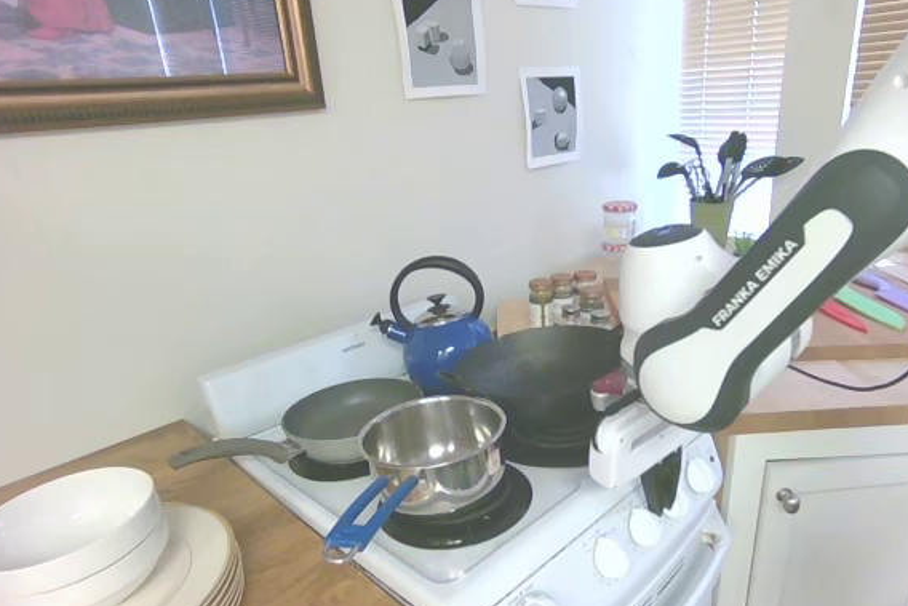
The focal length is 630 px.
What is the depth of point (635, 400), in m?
0.646
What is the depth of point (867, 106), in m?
0.389
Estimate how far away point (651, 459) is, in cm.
67.8
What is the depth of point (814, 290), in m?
0.408
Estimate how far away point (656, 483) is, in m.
0.723
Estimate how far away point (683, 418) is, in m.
0.502
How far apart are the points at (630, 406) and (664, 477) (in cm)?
12.7
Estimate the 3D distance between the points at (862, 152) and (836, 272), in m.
0.073
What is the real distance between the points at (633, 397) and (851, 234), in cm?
29.7
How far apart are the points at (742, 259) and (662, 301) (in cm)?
14.8
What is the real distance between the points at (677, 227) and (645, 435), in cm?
21.6
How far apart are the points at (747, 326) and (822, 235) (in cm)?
8.0
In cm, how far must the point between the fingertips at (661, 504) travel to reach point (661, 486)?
4.8
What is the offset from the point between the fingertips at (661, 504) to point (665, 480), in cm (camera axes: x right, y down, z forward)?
-0.4, -3.6, -3.4
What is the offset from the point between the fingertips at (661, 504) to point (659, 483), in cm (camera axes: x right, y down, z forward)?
-1.3, -3.4, -4.1
